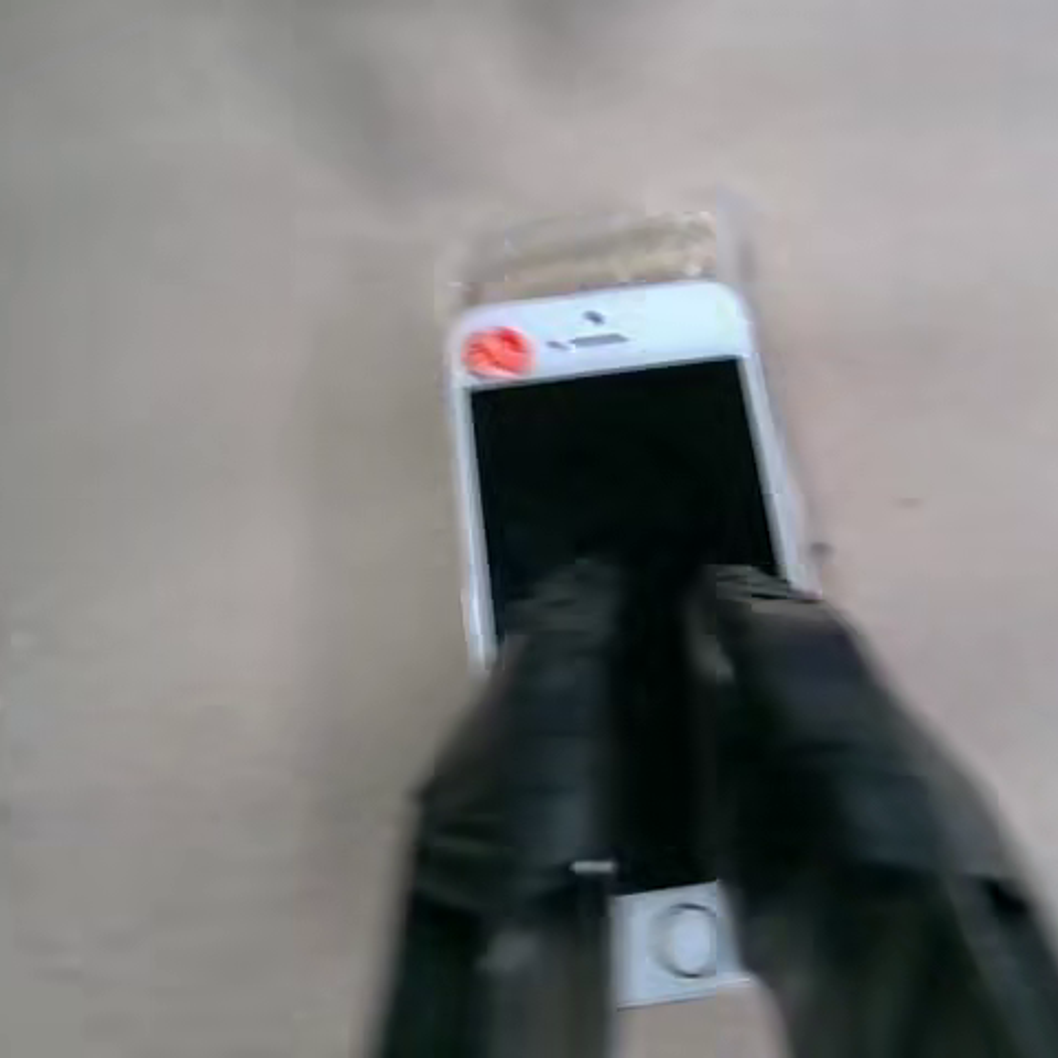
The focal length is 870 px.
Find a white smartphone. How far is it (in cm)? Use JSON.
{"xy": [587, 395], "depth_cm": 14.8}
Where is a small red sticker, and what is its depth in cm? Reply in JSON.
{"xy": [494, 353], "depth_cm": 15.1}
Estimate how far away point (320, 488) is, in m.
0.157
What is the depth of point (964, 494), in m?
0.150
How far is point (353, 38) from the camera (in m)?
0.180
